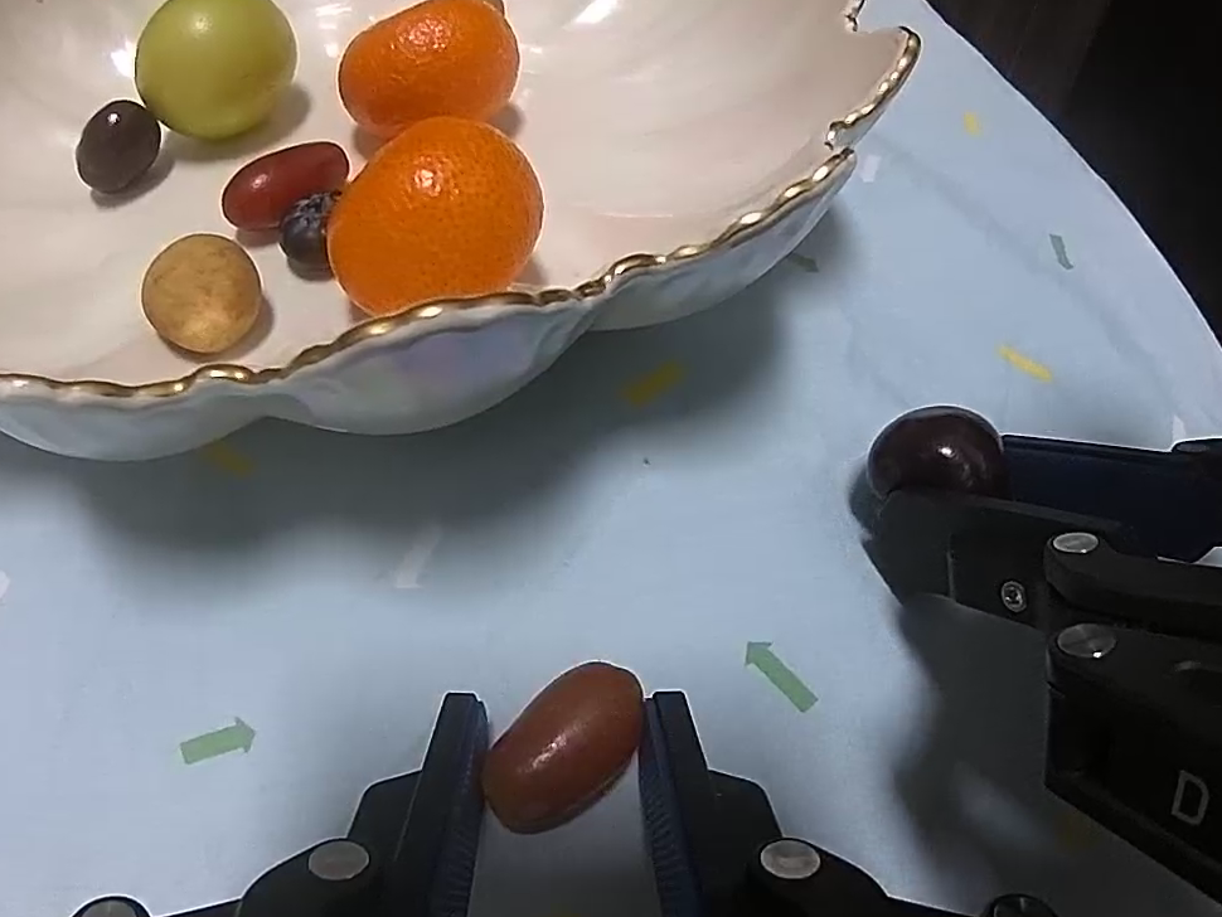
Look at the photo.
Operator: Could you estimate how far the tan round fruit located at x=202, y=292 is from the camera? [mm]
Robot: 144 millimeters
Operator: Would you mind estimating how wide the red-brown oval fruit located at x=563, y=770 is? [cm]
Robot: 1.9 centimeters
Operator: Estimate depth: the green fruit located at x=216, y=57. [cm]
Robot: 16.8 centimeters
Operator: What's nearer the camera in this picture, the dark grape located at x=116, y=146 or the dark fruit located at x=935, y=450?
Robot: the dark fruit
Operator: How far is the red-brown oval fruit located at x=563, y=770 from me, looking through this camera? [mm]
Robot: 112 millimeters
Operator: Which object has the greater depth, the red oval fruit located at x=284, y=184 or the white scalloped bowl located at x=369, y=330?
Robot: the red oval fruit
